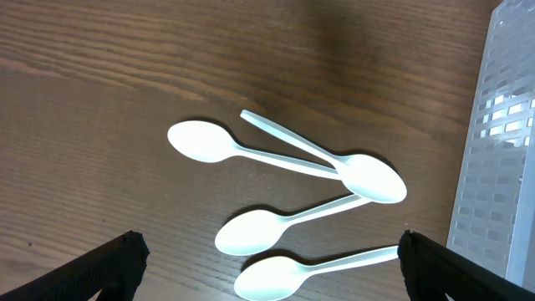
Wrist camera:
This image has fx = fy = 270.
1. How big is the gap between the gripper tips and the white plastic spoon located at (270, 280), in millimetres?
174 mm.
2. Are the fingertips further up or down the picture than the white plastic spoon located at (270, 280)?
Up.
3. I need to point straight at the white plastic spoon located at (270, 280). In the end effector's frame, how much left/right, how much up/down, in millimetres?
Right by 1 mm, down by 143 mm.
